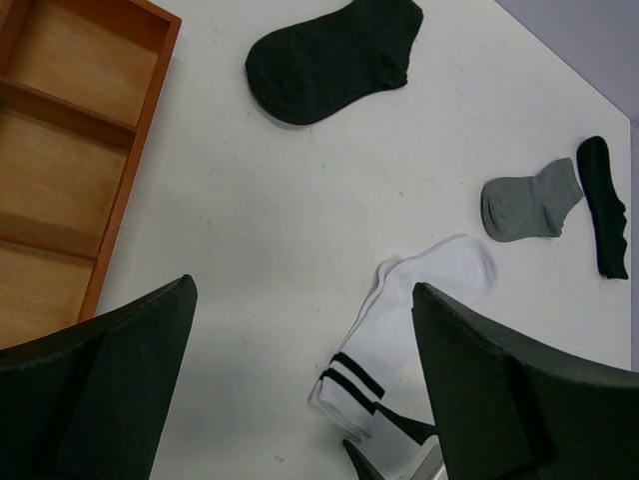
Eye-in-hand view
In the image, going from the orange divided tray seen at column 85, row 62 to the white sock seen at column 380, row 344, is the direction up or down? Answer: down
Given that the white sock won't move, must the orange divided tray seen at column 85, row 62 go left or right to reach it? Answer: right
In this wrist-camera image, is the white sock closer to the camera than the orange divided tray seen at column 85, row 62 or farther from it? Answer: farther
